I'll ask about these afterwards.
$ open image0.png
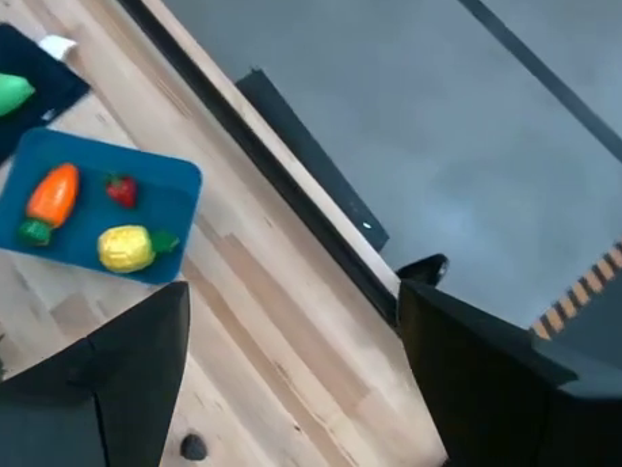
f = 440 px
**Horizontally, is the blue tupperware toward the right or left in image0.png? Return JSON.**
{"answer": "left"}

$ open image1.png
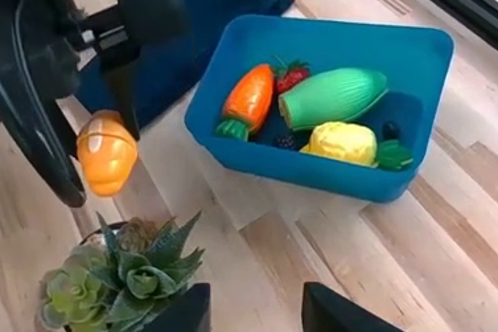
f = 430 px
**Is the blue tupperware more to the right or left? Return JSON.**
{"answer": "right"}

